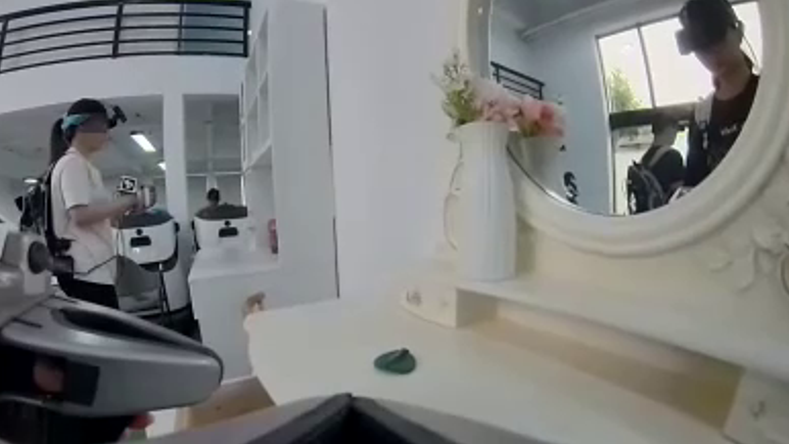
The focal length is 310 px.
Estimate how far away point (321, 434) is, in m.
0.084
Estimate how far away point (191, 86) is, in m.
2.767
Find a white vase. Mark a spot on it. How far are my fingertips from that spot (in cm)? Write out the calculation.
Where the fingertips would meet: at (338, 397), depth: about 10.7 cm
White vase: at (485, 213), depth: about 43.6 cm
Forward = object depth - fingertip depth = 43.6 - 10.7 = 32.9 cm
Right of the fingertips: about 19.8 cm
Down from the fingertips: about -11.1 cm
Straight-line distance = sqrt(forward^2 + right^2 + down^2) = sqrt(32.9^2 + 19.8^2 + (-11.1)^2) = 40.0 cm
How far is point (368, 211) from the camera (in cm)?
101.5
